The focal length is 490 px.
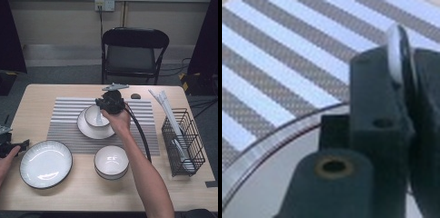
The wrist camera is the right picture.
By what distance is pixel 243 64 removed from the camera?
30.1cm

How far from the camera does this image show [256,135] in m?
0.268

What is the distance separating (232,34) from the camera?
1.043ft

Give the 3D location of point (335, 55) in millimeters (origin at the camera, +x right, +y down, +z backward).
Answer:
(3, -33, -296)

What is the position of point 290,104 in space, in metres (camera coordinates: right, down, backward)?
(-0.022, -0.003, -0.278)

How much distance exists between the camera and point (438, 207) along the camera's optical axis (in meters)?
0.081

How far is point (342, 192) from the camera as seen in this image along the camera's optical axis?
0.066 metres

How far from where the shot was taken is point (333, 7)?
12.59 inches

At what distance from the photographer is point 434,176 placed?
3.24 inches

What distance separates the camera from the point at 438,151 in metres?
0.079

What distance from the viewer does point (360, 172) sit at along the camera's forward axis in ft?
0.230
